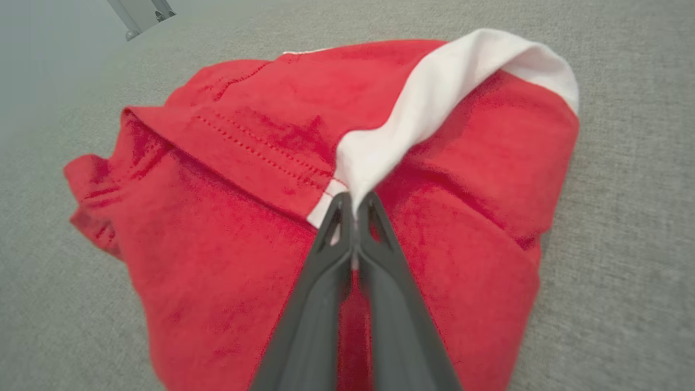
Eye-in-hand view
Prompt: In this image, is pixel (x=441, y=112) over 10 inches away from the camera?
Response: nope

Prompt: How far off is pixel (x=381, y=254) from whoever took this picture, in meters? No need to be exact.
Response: 0.08 meters

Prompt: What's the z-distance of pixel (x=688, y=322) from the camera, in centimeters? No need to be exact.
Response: 10 centimeters

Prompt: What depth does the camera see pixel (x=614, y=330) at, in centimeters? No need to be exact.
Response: 10 centimeters

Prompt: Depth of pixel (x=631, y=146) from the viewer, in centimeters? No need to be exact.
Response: 13 centimeters

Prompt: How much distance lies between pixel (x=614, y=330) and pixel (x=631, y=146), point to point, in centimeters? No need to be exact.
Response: 8 centimeters

